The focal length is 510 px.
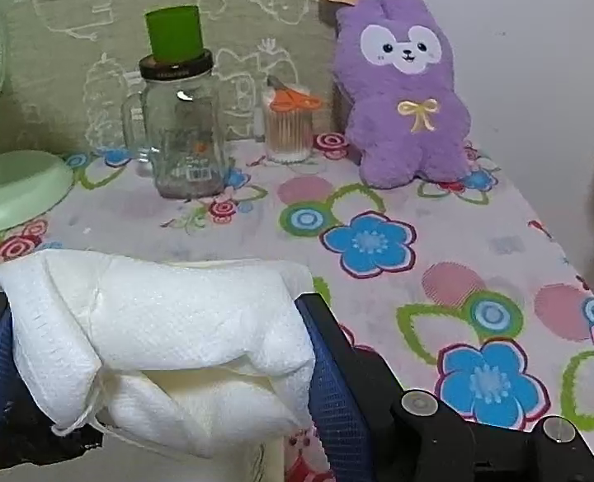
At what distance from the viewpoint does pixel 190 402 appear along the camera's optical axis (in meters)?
0.105

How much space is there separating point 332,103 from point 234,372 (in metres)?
0.552

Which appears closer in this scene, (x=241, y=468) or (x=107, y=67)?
(x=241, y=468)

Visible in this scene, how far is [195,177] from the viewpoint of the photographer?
1.611ft

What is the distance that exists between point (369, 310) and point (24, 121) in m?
0.499

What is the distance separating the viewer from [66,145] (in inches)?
23.87

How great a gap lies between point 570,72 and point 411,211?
0.388m

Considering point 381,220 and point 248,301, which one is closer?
point 248,301

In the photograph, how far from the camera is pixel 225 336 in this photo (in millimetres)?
104

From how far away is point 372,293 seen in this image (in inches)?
15.31

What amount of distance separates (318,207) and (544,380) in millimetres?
269

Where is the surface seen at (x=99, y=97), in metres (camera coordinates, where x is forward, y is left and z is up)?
(0.576, 0.241, 0.178)

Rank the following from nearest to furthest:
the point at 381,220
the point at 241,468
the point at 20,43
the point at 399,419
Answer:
the point at 399,419, the point at 241,468, the point at 381,220, the point at 20,43

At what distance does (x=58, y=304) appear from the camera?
3.90 inches

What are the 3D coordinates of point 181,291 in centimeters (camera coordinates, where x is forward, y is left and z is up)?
(10.7, 2.4, -1.1)

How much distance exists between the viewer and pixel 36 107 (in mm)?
570

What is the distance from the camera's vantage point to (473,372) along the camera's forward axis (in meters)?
0.321

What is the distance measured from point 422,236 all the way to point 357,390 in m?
0.373

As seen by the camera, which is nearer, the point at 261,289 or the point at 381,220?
the point at 261,289

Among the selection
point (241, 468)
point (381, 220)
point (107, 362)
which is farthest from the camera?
point (381, 220)

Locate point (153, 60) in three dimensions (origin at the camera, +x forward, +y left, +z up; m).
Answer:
(0.444, 0.132, 0.171)

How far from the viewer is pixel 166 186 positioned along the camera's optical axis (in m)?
0.501

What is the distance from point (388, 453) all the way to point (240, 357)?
0.041 metres
